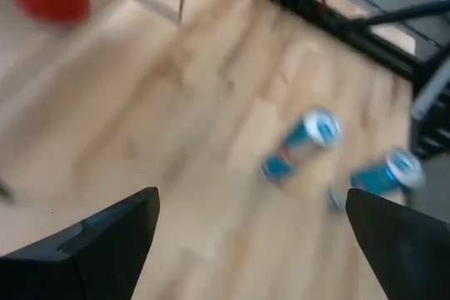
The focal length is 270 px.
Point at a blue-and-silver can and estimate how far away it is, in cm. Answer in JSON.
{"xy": [396, 174], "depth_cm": 32.2}
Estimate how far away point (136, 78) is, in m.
0.431
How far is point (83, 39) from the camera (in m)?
0.433
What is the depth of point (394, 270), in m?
0.080
